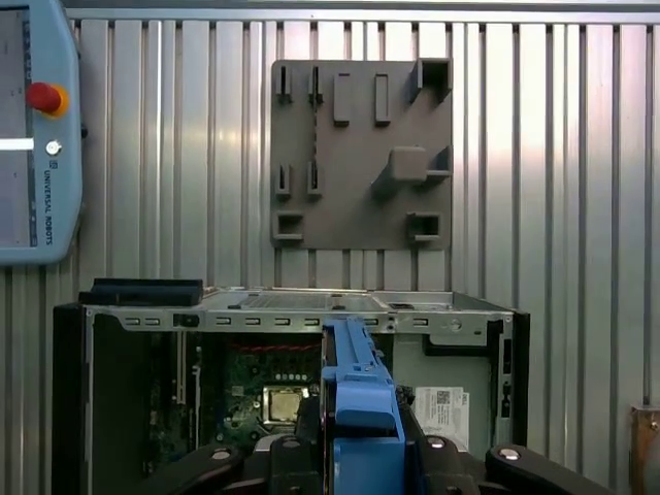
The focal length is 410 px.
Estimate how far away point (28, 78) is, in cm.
43.6
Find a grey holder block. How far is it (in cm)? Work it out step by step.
Location: (365, 146)
Endpoints: (360, 62), (360, 249)
Apparent span = 249 - 62 = 187 px
Physical span ≈ 21.4 cm
Distance from the camera = focal length * physical span / apparent span = 410 * 21.4 / 187 = 46.9 cm
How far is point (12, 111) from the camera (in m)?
0.439
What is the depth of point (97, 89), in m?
0.473
